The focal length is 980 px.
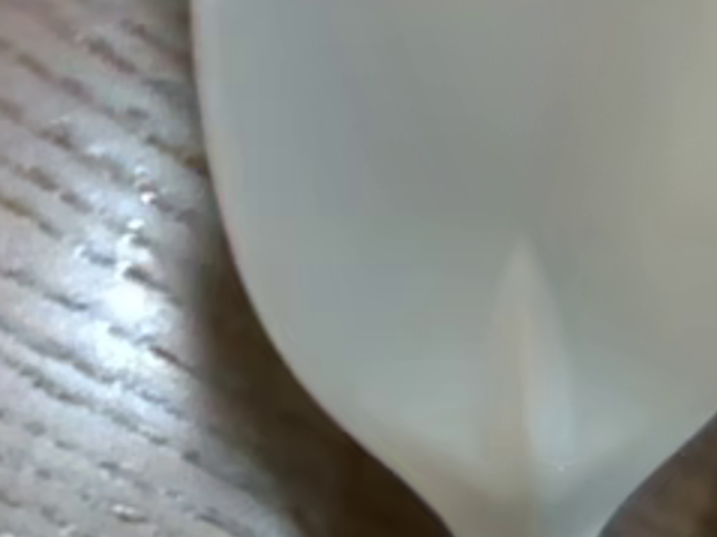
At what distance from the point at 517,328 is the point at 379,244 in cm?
1.1

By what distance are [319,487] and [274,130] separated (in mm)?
32

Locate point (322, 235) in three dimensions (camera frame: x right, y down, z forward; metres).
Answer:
(-0.002, -0.002, 0.068)

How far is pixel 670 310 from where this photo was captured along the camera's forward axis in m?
0.066

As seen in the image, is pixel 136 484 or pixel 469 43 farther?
pixel 136 484

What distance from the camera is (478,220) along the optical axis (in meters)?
0.066

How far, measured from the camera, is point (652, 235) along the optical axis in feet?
0.211

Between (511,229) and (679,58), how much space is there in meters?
0.015

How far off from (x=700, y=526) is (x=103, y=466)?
2.02 inches

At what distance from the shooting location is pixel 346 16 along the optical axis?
0.209ft

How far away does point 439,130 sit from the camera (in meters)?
0.065

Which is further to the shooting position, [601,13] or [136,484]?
[136,484]

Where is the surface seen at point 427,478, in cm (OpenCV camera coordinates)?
(0.5, 1.6, 7.3)

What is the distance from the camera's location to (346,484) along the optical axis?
82 mm

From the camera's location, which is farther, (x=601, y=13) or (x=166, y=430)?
(x=166, y=430)

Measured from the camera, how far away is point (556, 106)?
6.3cm

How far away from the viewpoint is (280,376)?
7.9cm

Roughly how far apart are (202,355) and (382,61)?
0.093 ft

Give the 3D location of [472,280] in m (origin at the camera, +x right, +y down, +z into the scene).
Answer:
(0.008, 0.001, 0.067)

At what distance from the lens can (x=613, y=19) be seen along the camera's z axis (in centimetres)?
6.1
